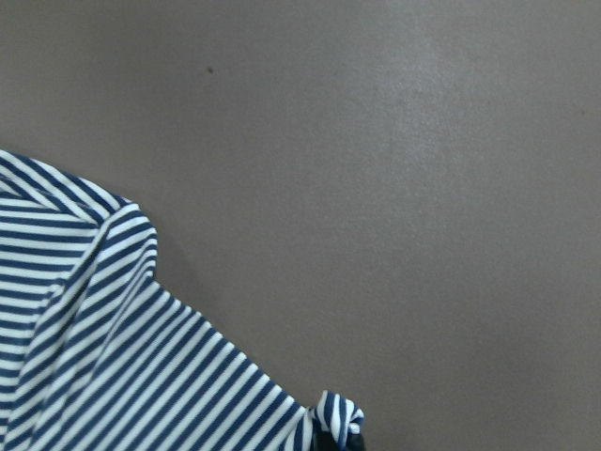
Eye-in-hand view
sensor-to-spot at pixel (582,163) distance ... 19.3 centimeters
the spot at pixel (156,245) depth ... 18.5 centimeters
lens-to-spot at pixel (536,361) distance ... 17.6 centimeters
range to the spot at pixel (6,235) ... 18.5 centimeters
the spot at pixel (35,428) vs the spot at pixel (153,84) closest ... the spot at pixel (35,428)
